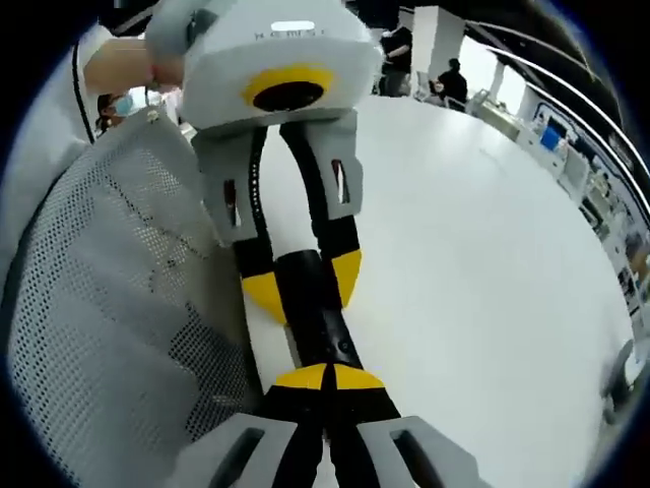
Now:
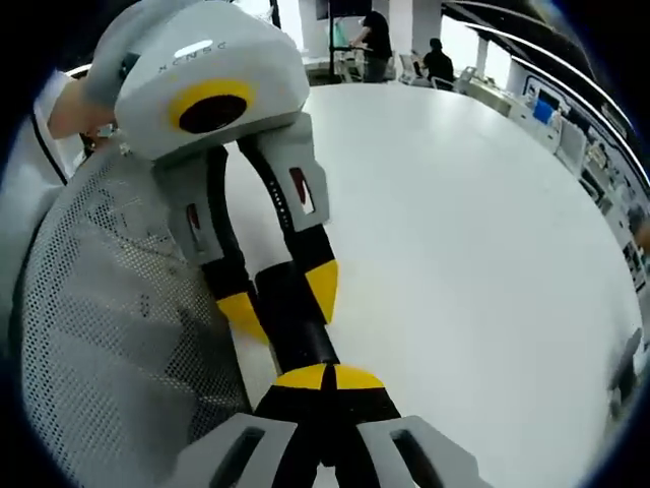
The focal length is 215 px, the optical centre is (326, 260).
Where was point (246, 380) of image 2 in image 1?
[259, 361]
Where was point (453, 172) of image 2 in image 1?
[461, 186]
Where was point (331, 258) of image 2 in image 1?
[357, 248]
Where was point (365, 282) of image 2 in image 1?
[380, 275]
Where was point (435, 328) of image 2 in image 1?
[443, 322]
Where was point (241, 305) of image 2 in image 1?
[266, 284]
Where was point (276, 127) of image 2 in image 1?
[323, 119]
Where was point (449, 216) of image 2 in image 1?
[457, 224]
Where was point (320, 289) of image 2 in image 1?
[342, 276]
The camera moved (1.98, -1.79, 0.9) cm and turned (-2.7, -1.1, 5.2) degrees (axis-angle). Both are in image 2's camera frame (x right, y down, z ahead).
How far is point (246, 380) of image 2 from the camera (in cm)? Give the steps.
Same point in image 1: (259, 361)
Lens distortion: too large to triangulate
Estimated depth ≈ 13.4 cm
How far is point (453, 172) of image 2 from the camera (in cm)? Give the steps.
Same point in image 1: (461, 186)
Lens distortion: too large to triangulate
Estimated depth ≈ 25.8 cm
